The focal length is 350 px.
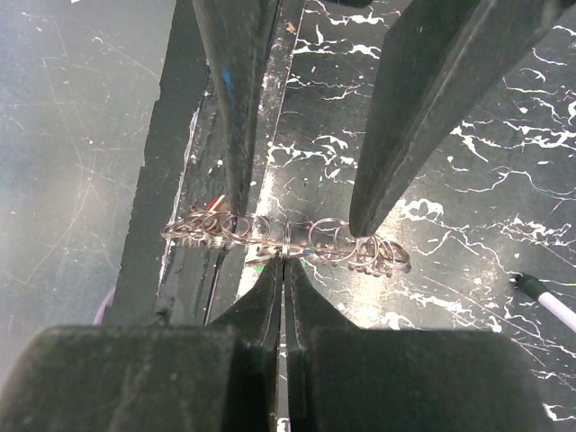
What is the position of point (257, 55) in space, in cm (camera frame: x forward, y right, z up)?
(7.8, -0.7, 3.7)

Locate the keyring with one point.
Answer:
[328, 236]

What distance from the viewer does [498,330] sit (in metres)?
0.38

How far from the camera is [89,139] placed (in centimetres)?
43.5

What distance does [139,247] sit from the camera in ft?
1.41

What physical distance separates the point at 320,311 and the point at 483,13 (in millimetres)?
74

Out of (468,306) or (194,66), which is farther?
(194,66)

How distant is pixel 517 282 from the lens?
37.7 cm

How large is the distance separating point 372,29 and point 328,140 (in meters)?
0.13

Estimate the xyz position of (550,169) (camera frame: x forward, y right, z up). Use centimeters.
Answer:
(37.1, 27.9, 5.3)

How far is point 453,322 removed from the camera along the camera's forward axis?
0.39 m

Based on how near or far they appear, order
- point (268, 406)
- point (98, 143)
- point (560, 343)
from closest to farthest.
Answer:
1. point (268, 406)
2. point (560, 343)
3. point (98, 143)

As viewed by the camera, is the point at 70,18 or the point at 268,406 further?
the point at 70,18

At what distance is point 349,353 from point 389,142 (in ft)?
0.26

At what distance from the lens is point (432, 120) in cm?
8.7

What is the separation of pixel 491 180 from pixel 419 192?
7.7 centimetres

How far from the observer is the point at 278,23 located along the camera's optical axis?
0.41m

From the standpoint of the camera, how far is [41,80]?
1.448ft
